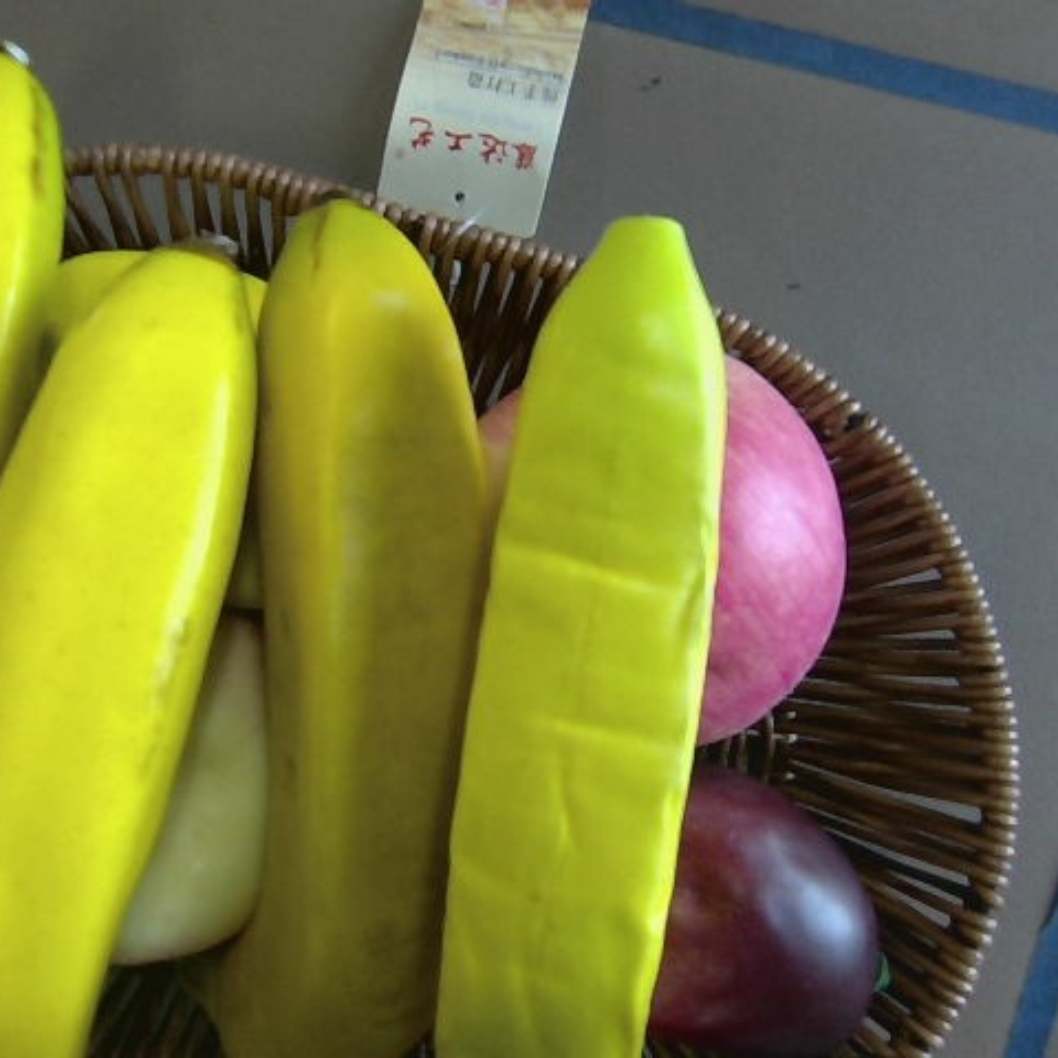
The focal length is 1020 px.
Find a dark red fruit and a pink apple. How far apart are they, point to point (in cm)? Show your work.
Dark red fruit: pixel (763, 926), depth: about 20.3 cm
Pink apple: pixel (781, 552), depth: about 18.1 cm
Gap across the image: about 7.5 cm
Depth gap = 20.3 - 18.1 = 2.2 cm
Straight-line distance = sqrt(gap across the image^2 + depth gap^2) = sqrt(7.5^2 + 2.2^2) = 7.8 cm
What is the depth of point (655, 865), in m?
0.145
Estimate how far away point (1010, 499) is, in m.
0.263
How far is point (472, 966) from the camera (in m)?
0.152
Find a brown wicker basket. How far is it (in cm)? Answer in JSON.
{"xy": [915, 662], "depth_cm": 23.1}
